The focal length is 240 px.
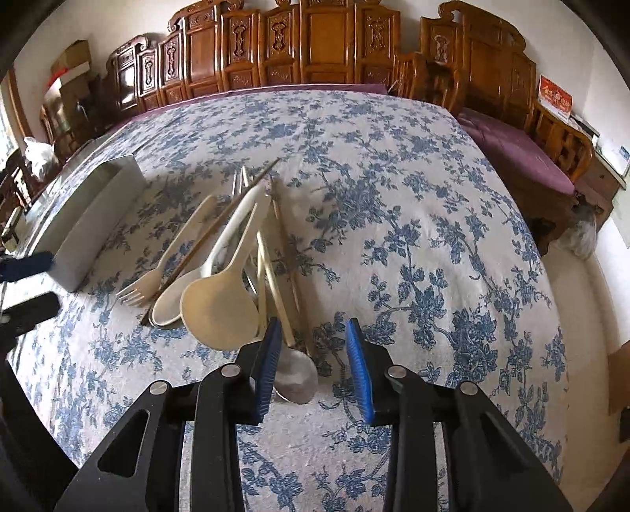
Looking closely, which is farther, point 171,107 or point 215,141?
point 171,107

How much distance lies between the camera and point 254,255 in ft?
0.661

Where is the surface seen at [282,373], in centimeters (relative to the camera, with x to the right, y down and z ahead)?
(-1.8, 6.4, 13.5)

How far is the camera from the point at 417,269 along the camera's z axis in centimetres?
18.8

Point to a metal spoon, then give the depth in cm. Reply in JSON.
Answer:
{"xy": [295, 374], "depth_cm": 13.5}

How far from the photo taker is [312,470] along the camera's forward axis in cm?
10.8

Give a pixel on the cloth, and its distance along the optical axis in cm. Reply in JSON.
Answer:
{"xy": [394, 197], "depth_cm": 24.0}

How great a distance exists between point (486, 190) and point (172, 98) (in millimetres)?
1661

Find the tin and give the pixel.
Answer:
[83,221]

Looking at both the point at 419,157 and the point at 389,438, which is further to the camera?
the point at 419,157

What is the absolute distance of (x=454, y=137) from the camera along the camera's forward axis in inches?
13.65

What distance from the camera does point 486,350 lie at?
0.470 feet

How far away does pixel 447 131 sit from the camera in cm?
36.1

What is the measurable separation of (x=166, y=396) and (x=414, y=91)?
77.1 centimetres

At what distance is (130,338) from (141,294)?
43 millimetres

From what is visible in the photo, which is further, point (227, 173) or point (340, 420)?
point (227, 173)

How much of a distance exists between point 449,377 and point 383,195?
186mm

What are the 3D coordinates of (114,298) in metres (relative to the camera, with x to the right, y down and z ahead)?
(-0.198, 0.033, 0.180)

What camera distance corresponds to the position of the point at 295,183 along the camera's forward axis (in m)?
0.258

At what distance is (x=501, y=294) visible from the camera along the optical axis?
16.9 centimetres
